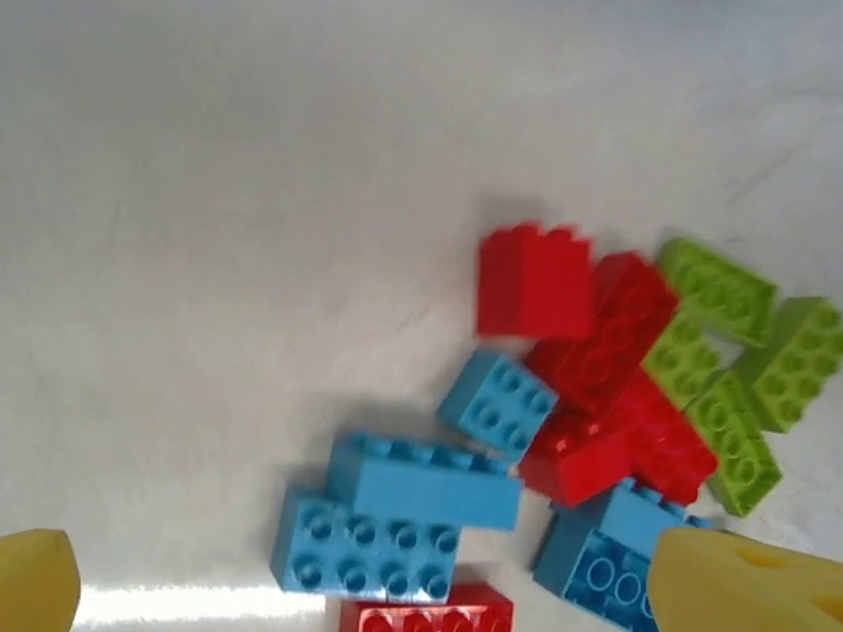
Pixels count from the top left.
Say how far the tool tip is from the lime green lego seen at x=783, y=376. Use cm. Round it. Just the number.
27
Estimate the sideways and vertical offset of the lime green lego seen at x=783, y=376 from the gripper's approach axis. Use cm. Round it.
right by 20 and down by 7
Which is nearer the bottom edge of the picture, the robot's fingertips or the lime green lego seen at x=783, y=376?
the robot's fingertips
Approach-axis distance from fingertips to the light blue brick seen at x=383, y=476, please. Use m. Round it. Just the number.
0.09
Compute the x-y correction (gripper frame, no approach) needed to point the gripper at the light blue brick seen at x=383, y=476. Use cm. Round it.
right by 1 and down by 6
